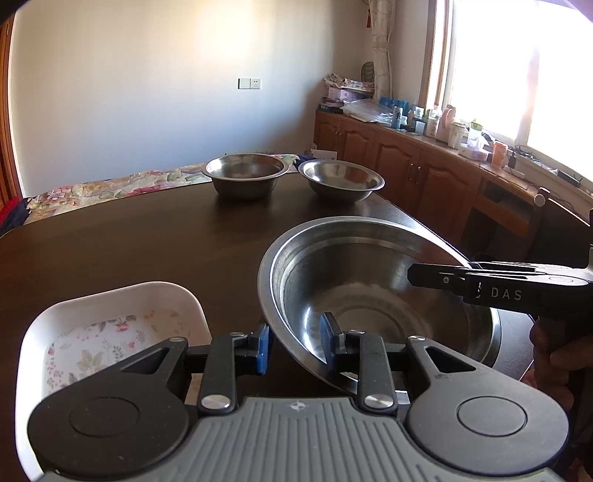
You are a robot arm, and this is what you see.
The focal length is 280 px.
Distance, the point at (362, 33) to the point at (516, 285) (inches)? 101.5 inches
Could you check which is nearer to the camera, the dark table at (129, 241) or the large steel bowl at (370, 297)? The closer one is the large steel bowl.
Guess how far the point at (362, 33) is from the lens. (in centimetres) That's 174.9 centimetres.
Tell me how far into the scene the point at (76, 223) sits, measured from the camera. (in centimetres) Around 30.6 centimetres.
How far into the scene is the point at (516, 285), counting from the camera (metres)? It's about 0.121 metres away.
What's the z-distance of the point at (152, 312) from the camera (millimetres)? Depth: 191 millimetres.
